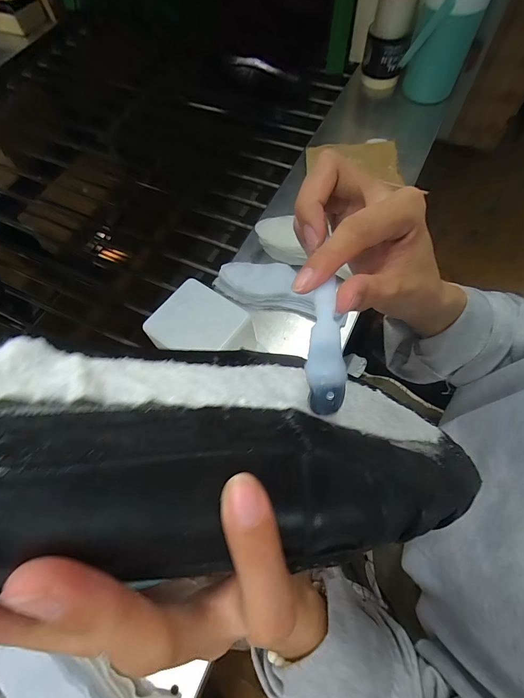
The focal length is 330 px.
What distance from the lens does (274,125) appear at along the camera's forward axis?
848 millimetres

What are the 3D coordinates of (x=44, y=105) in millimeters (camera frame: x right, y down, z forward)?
(-656, -736, 1010)

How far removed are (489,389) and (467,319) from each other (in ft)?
0.35

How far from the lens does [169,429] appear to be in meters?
0.10

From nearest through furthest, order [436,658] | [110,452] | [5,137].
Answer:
1. [110,452]
2. [436,658]
3. [5,137]

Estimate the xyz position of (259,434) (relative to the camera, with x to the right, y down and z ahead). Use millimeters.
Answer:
(-1, 30, 116)

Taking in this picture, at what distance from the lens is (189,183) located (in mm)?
1071

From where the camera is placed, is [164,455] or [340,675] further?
[340,675]

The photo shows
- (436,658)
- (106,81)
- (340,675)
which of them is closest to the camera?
(340,675)

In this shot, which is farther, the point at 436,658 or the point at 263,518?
the point at 436,658

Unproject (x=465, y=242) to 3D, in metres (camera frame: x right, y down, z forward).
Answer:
(0.978, -0.515, 1.587)

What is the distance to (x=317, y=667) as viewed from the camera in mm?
191

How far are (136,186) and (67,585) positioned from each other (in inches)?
50.26

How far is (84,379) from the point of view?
3.87 inches

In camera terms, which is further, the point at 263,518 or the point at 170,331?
the point at 170,331

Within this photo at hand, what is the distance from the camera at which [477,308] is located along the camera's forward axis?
0.920 ft

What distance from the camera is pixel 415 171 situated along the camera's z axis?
2.516 ft

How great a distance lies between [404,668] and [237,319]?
34.4 centimetres

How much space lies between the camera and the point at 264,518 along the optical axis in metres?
0.10

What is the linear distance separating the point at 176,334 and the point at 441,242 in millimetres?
1603

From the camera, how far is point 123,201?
1.03m

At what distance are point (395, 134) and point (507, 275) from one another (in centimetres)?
112.9

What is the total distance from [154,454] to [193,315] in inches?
13.09
